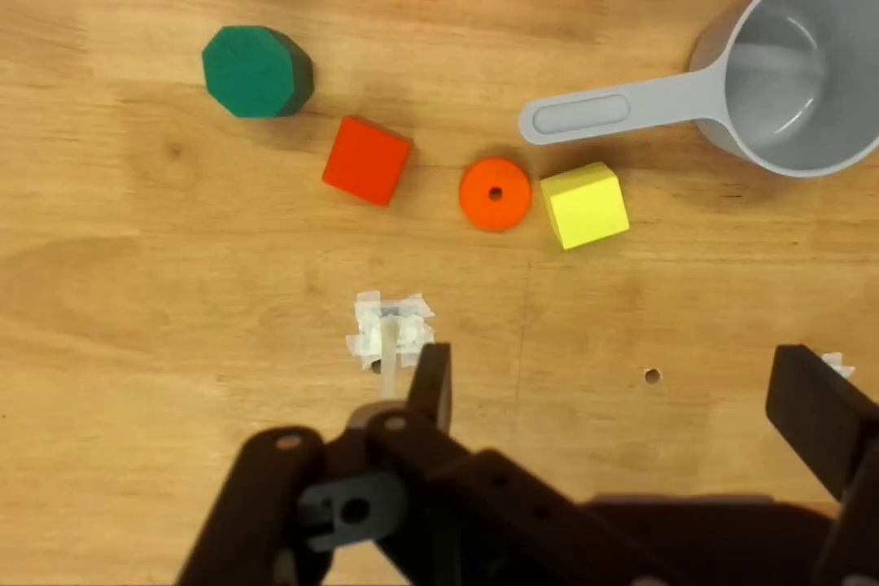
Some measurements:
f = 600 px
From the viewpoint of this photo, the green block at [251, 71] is 25.1 cm away.
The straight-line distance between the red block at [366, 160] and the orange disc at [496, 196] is 7.0 cm.
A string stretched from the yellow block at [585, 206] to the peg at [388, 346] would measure 13.1 cm.
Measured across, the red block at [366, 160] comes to 3.3 cm.
